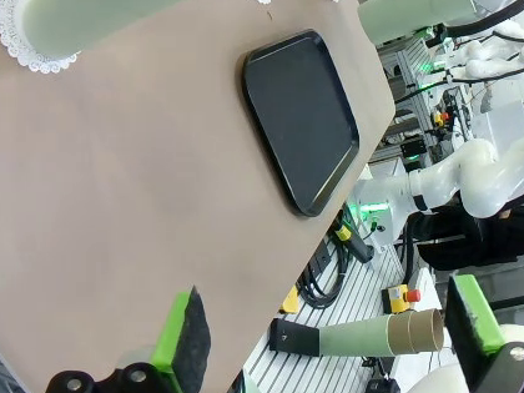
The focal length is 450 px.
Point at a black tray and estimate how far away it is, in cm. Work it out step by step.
Pixel: (298, 104)
Opposite edges: (275, 45), (332, 189)
Apparent span = √((332 - 275)² + (189 - 45)²) = 155 px
Real span ≈ 26.8 cm
Distance = focal length × real span / apparent span = 450 × 26.8 / 155 = 77.8 cm
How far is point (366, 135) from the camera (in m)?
1.08
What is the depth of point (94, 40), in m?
0.33
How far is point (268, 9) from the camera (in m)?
0.76
